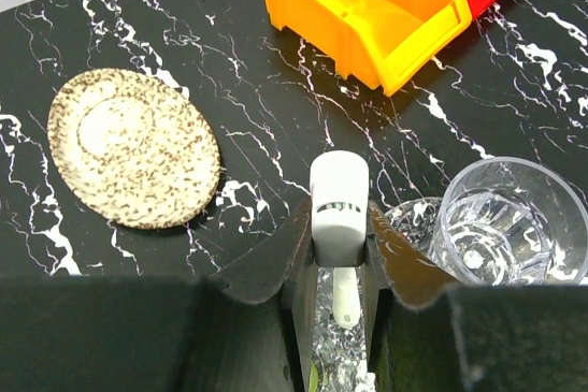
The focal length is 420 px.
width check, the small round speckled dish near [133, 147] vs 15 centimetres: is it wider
no
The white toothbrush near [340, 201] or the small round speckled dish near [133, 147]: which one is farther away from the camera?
the small round speckled dish
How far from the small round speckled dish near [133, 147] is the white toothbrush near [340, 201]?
0.307 metres
